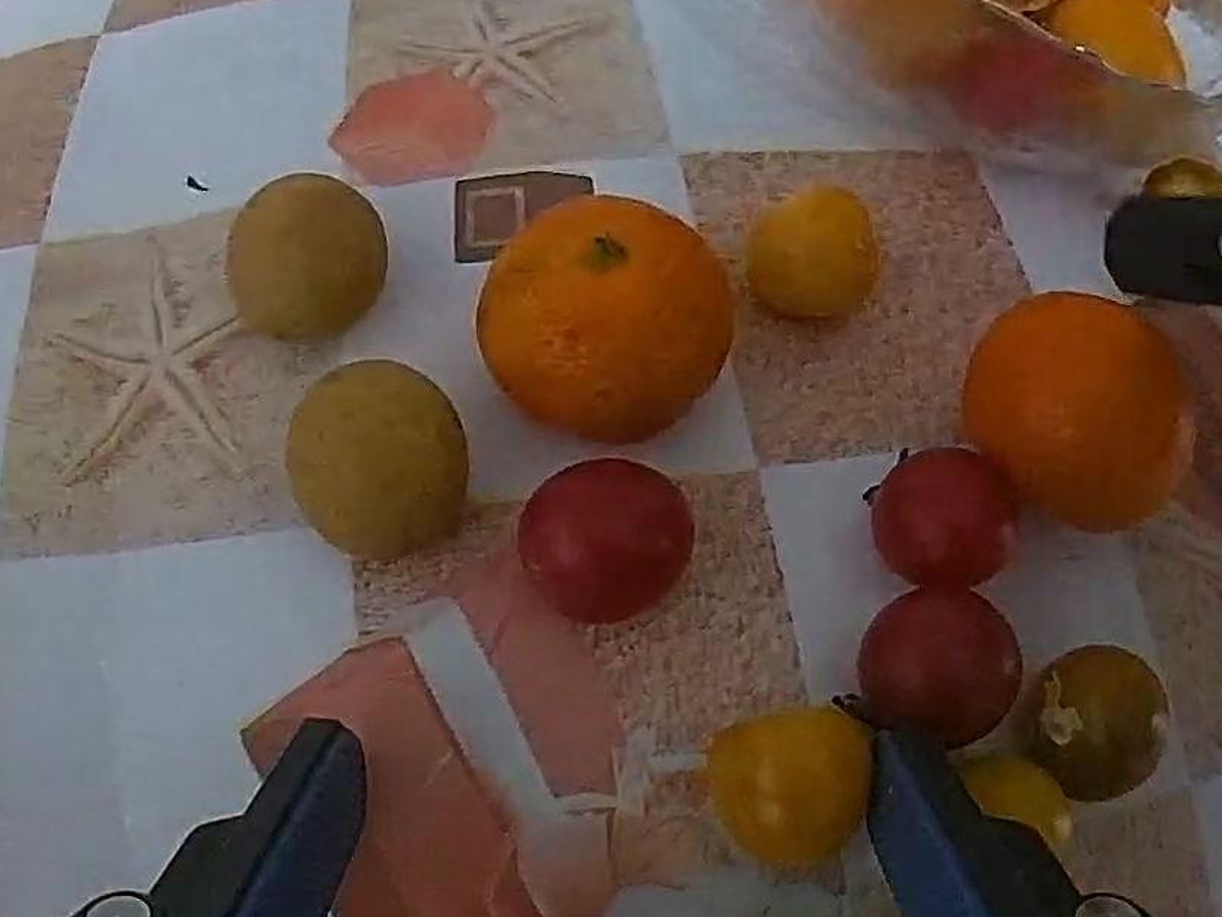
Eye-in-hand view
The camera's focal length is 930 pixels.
**Question:** Estimate the yellow tomato's real width, not how big it looks in the image. I need it in mm. Answer in a sentence.
**Answer:** That'd be about 21 millimetres.

**Question:** Compute the depth of the yellow tomato in camera coordinates. I need it in mm. Answer in a sentence.
**Answer:** That's 109 millimetres.

